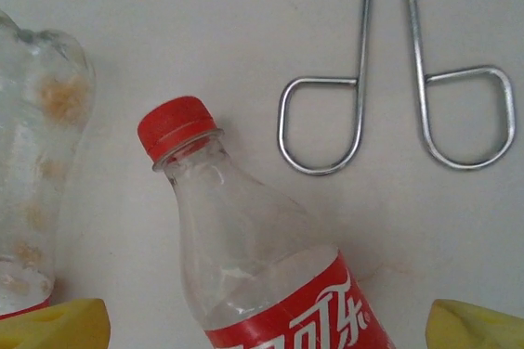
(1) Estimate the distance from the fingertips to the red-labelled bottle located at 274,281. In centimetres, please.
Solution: roughly 2.8 cm
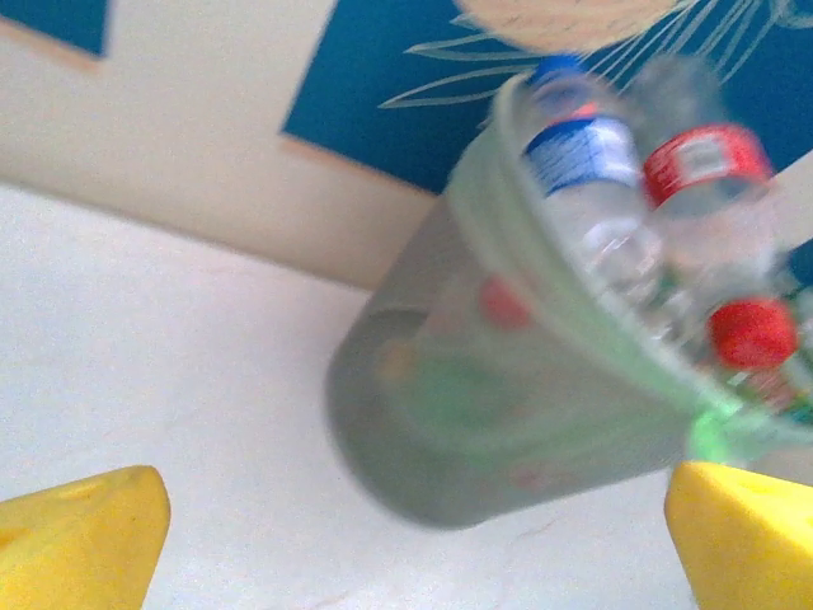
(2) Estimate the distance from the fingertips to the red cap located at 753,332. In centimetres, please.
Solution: roughly 18.1 cm
